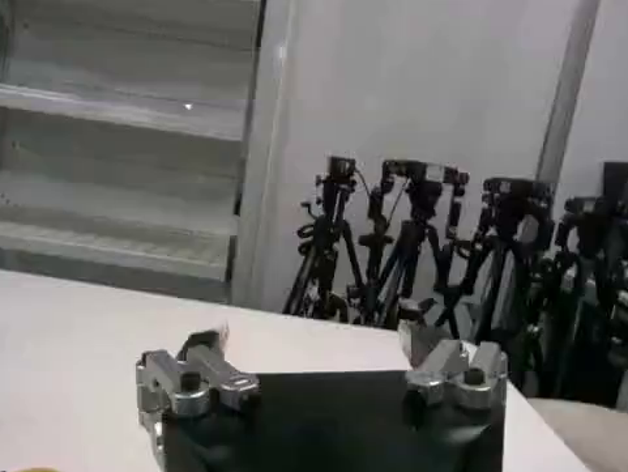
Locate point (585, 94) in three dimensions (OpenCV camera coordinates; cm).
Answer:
(102.6, -53.2, 164.4)

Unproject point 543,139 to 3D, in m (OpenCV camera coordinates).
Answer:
(0.882, -0.370, 1.669)

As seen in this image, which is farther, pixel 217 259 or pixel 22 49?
pixel 22 49

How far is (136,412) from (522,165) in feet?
5.503

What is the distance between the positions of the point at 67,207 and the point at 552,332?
1623 millimetres

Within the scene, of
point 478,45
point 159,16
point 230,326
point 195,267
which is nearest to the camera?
point 230,326

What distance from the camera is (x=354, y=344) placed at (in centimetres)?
61.2

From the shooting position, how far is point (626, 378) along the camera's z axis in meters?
1.253

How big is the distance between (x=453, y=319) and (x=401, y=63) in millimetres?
933

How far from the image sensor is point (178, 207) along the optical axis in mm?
1476

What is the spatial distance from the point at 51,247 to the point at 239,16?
80.9 cm

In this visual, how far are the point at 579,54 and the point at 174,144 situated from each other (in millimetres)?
1506

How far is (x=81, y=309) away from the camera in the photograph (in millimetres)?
578

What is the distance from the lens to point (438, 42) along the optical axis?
1.594 meters

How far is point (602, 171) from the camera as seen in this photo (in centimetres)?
168.8

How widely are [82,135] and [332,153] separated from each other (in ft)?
2.839

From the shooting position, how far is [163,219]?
148.1cm

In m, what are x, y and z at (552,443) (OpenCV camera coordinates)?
(0.245, 0.213, 0.439)

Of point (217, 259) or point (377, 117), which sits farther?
point (377, 117)

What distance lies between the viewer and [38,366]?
1.388 feet

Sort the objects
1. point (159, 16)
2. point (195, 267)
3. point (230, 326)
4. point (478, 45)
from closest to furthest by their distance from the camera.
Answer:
point (230, 326), point (195, 267), point (159, 16), point (478, 45)

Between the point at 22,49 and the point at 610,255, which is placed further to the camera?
the point at 22,49

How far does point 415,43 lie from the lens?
1.591 m
